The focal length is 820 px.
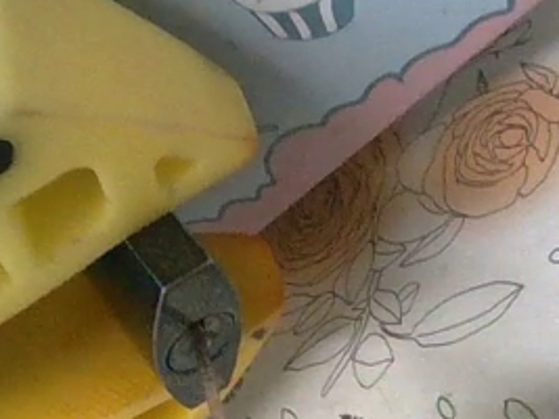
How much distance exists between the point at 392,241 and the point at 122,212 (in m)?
0.07

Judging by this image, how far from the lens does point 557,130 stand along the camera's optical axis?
13.5 cm

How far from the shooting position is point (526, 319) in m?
0.12

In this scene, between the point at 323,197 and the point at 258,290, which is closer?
the point at 258,290

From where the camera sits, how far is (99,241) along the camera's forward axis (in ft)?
0.30

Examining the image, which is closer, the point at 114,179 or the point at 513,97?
the point at 114,179

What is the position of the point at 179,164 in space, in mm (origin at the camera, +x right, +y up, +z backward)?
(-12, 5, -98)

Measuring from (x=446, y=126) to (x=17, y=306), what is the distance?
91 millimetres

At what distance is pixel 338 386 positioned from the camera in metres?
0.14

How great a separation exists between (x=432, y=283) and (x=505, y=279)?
0.01 m

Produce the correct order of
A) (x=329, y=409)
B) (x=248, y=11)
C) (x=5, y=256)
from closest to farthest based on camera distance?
1. (x=5, y=256)
2. (x=248, y=11)
3. (x=329, y=409)

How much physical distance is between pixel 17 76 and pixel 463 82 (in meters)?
0.10

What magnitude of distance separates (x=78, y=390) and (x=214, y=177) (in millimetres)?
37

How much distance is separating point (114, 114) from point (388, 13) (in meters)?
0.04

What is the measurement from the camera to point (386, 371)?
5.43 inches

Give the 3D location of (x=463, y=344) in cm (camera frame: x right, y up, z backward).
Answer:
(2.9, -2.1, -12.9)

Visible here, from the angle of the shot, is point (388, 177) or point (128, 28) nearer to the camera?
point (128, 28)

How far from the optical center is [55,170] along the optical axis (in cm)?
8.3

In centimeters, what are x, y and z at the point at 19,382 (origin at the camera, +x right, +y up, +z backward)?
(-3.7, -2.5, -11.4)

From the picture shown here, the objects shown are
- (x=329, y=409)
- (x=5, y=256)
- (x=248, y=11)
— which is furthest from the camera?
(x=329, y=409)

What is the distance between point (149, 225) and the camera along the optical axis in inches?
3.90

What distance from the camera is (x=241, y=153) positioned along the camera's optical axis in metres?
0.10

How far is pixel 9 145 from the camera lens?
0.259 ft
